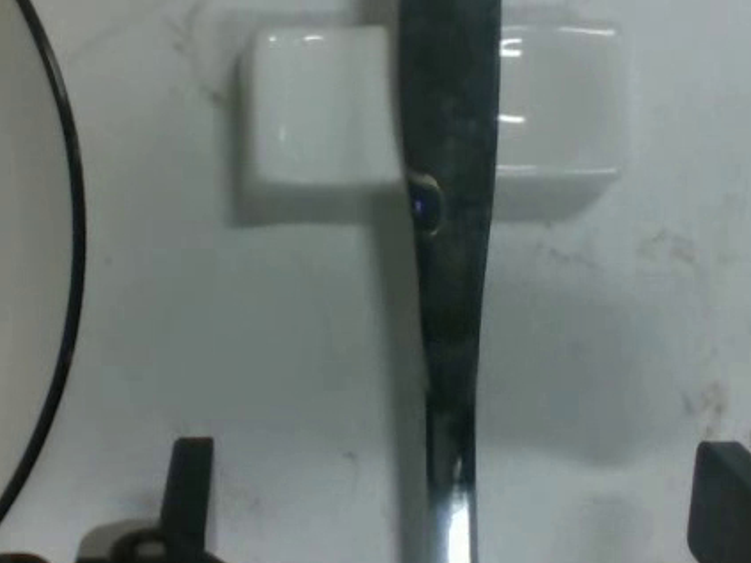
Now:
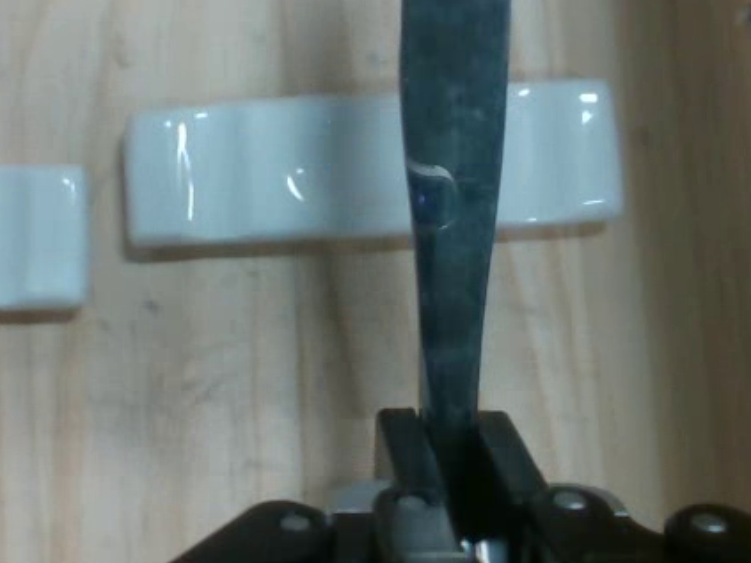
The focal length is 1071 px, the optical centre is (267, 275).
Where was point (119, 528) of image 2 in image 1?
out of view
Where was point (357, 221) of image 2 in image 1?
out of view
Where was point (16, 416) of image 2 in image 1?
out of view
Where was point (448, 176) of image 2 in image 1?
moved
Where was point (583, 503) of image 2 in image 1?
on the gripper
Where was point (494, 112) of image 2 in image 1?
moved
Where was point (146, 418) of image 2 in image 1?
out of view
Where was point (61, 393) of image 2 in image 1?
out of view
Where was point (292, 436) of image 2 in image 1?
out of view
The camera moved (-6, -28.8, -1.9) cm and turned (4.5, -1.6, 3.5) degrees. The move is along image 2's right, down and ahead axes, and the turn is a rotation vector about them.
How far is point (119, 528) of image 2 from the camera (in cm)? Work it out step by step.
In image 1: out of view, so can't triangulate
Estimated depth ≈ 25.0 cm
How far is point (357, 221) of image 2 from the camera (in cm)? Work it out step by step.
In image 1: out of view, so can't triangulate
Estimated depth ≈ 25.2 cm
